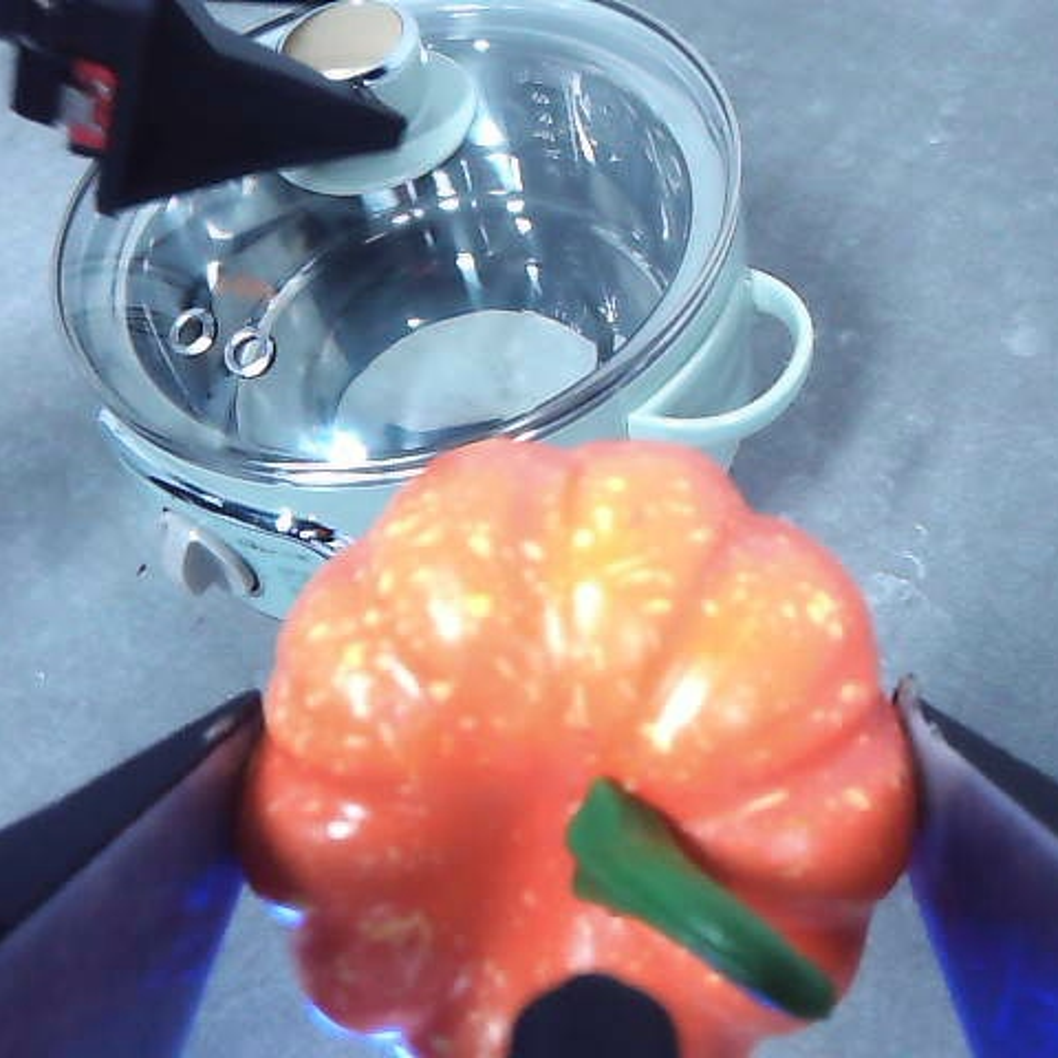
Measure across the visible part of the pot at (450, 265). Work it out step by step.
Physical size ≈ 23.5 cm
Edges: (84, 369), (739, 145)
Apparent size = √((739 - 84)² + (369 - 145)²) = 692 px
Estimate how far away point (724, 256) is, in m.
0.32
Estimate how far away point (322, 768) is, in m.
0.11
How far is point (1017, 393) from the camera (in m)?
0.44
